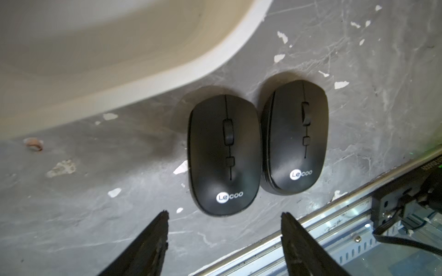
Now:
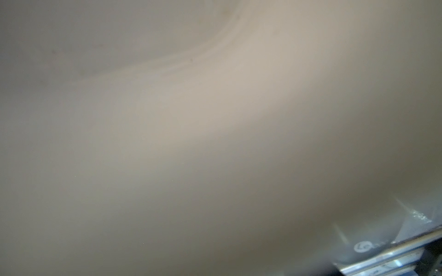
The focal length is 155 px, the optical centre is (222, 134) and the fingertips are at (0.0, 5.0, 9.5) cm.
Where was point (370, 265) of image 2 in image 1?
[332, 214]
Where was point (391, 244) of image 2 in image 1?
[344, 194]
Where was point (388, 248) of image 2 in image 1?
[343, 198]
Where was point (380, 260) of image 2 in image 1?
[338, 208]
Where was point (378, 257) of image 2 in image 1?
[336, 206]
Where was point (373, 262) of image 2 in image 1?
[333, 211]
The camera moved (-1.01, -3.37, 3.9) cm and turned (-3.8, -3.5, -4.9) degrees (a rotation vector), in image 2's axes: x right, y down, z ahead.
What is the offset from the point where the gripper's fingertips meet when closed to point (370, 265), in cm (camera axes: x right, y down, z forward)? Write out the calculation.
Same point in image 1: (332, 214)
Lens distortion: small
Corrected for the turn = (332, 214) rotated by (3.8, 3.5, 4.9) degrees = (336, 214)
Shift in y = 214 - 265 = -51 px
Pixels from centre = 214 - 134 = 80 px
Depth = (focal length * move down - pixels from centre * move ahead) / shift = (155 * (-3.37) - 80 * 3.9) / (-51) = (-522.35 - 312) / (-51) = -834.35 / (-51) = 16.4 cm
Right of the camera: about 15.8 cm
Down from the camera: about 13.2 cm
Offset = (right, down, depth) - fingertips = (15.8, 13.2, 16.4) - (0.0, 5.0, 9.5) = (15.8, 8.2, 6.9) cm
Would closing now pinch that exact spot? no
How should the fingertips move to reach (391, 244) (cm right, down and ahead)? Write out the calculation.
Same point in image 1: (344, 194)
Lens distortion: small
Corrected for the turn = (344, 194) rotated by (3.8, 3.5, 4.9) degrees = (351, 196)
Shift in y = 196 - 244 = -48 px
Pixels from centre = 196 - 134 = 62 px
Depth = (focal length * move down - pixels from centre * move ahead) / shift = (155 * (-3.37) - 62 * 3.9) / (-48) = (-522.35 - 241.8) / (-48) = -764.15 / (-48) = 15.9 cm
Right of the camera: about 17.4 cm
Down from the camera: about 10.7 cm
Offset = (right, down, depth) - fingertips = (17.4, 10.7, 15.9) - (0.0, 5.0, 9.5) = (17.4, 5.7, 6.4) cm
Would closing now pinch that exact spot? no
